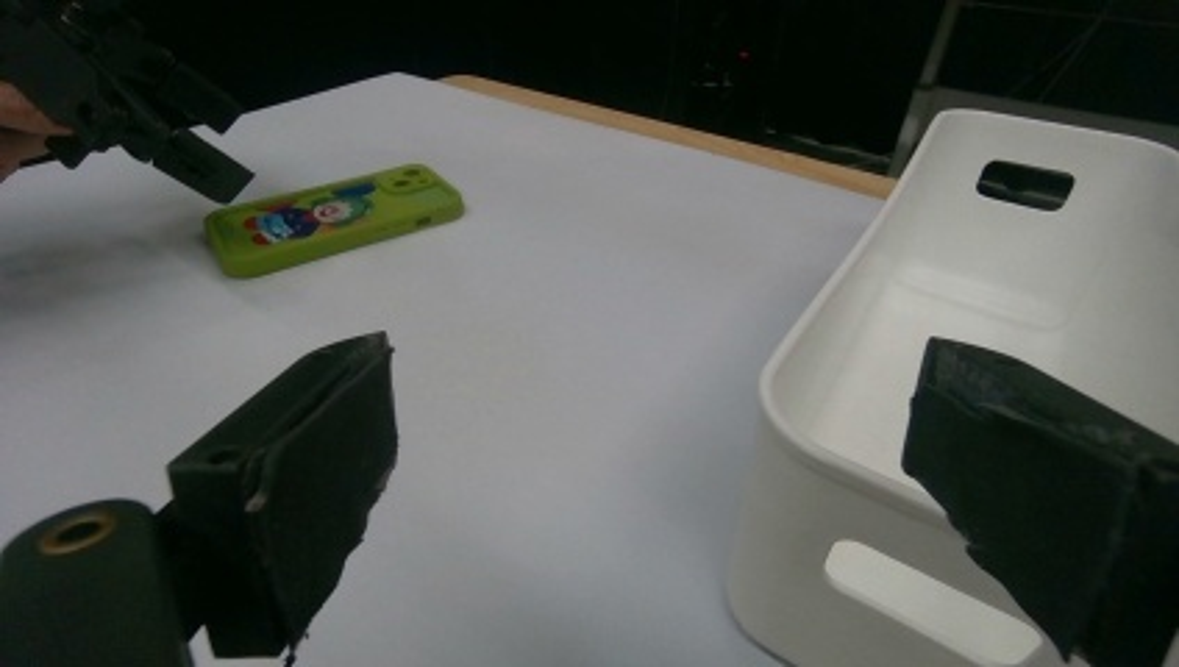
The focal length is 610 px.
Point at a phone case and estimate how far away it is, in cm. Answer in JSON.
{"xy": [285, 229], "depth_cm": 36.8}
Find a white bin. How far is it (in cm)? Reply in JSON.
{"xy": [1038, 284], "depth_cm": 31.7}
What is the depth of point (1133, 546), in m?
0.059
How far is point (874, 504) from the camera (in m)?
0.128
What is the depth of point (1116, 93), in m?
1.552
